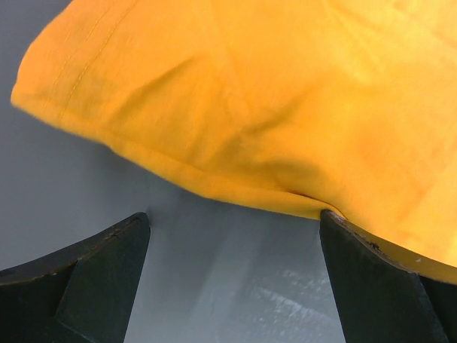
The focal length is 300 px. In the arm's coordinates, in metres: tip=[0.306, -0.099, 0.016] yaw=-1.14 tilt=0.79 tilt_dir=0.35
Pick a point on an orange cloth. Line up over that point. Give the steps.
Orange cloth: pixel (295, 107)
Where the gripper would land: (232, 216)
Offset right in the image ≈ 0.030 m
Offset up in the image ≈ 0.055 m
Image right, in the arm's axes = (cos(yaw), sin(yaw)) = (cos(-1.14), sin(-1.14)) = (0.418, -0.909)
Image up, in the arm's axes = (-sin(yaw), cos(yaw)) = (0.909, 0.418)
Move = offset right × image right + offset up × image up = 0.030 × (0.418, -0.909) + 0.055 × (0.909, 0.418) = (0.063, -0.004) m
Goal = tip + move = (0.306, -0.099) + (0.063, -0.004) = (0.369, -0.103) m
Distance to move = √(0.063² + (-0.004)²) = 0.063 m
Lined up before the move (within 0.02 m)? 0.063 ≥ 0.02, so no
